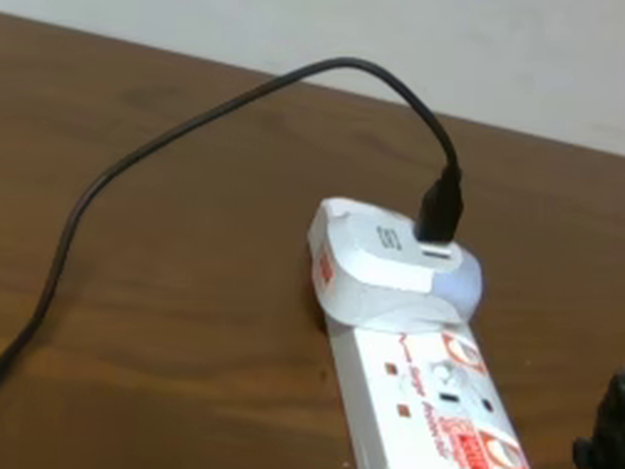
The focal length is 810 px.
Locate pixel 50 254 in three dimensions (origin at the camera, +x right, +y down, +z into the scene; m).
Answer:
(-0.125, 0.010, 0.371)

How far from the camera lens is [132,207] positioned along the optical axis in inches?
16.80

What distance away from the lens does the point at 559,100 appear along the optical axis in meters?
0.681

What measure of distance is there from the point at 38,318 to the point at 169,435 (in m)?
0.075

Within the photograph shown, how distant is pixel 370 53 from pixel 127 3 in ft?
0.631

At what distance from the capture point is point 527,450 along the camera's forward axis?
0.384 meters

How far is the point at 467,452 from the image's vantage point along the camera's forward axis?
1.066 feet

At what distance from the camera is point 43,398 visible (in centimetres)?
30.4

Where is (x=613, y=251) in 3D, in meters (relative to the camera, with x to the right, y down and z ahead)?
(0.195, 0.010, 0.579)

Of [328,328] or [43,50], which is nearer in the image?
[328,328]

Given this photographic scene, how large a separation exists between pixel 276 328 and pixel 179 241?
71 millimetres

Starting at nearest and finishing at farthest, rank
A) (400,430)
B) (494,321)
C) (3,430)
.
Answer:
1. (3,430)
2. (400,430)
3. (494,321)

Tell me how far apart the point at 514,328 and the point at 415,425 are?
0.492 feet

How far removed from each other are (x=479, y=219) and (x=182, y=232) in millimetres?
220

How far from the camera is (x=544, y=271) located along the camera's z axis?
1.724 ft

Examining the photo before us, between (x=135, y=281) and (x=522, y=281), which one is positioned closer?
(x=135, y=281)

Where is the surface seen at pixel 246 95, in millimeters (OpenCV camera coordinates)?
(-48, -99, 572)

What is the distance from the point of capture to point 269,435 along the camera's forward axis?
13.10 inches

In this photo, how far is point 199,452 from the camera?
312mm

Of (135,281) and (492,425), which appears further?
(135,281)

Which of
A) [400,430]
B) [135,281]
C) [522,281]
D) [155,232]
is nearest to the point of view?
[400,430]

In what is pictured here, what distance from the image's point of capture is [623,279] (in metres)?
0.553

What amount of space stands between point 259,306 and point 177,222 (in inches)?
2.78
